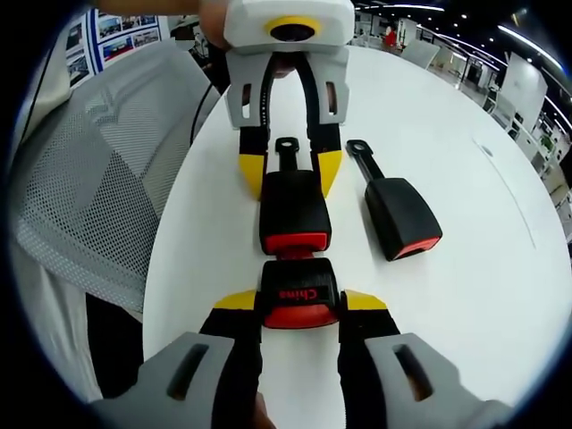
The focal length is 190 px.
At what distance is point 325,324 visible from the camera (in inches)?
4.05

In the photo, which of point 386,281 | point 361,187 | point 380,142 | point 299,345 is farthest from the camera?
point 380,142

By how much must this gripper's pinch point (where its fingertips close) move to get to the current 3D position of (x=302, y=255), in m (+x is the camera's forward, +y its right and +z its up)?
(0.006, 0.004, 0.033)

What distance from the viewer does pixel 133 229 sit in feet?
0.488

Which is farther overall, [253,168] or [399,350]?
[253,168]

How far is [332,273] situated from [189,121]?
32.4 centimetres

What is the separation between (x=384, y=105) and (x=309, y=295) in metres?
0.358

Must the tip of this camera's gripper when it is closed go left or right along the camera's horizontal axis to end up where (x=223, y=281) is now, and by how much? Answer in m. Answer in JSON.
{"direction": "left", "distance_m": 0.056}

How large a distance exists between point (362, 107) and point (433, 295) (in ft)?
0.997

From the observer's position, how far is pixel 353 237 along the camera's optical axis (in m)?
0.154

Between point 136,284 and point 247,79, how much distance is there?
203 millimetres

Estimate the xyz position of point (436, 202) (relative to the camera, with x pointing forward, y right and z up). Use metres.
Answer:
(0.169, 0.166, 0.013)

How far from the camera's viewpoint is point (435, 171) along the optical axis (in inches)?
7.65

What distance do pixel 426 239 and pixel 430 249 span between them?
44mm

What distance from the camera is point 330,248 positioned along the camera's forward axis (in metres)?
0.149

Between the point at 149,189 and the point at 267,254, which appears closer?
the point at 267,254

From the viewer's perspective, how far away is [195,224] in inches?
6.46

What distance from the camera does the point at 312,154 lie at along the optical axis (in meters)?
0.152

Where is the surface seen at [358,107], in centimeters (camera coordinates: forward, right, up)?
(27.8, 11.8, 18.6)

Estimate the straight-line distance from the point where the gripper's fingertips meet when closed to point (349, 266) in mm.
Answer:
48

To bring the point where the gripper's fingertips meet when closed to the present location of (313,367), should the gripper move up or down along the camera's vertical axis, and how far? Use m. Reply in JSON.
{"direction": "down", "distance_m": 0.044}

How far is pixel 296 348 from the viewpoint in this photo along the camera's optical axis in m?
0.107

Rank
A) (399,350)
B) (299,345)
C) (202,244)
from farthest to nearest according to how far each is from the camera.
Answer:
(202,244) > (299,345) > (399,350)

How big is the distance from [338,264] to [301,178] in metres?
0.075

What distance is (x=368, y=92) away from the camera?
0.321 metres

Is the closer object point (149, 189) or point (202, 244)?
point (202, 244)

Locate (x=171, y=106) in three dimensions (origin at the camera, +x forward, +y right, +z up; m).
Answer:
(0.226, -0.195, 0.175)
